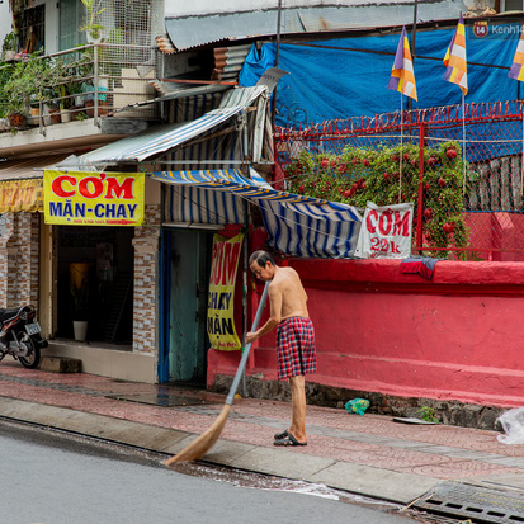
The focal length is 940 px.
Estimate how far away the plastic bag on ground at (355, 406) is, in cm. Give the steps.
Edges: (344, 406), (369, 406)
Actual size ≈ 29.1 cm
Size in the image = 369 - 344 = 25 px
Depth = focal length × actual size / size in the image = 940 × 29.1 / 25 = 1094.2 cm
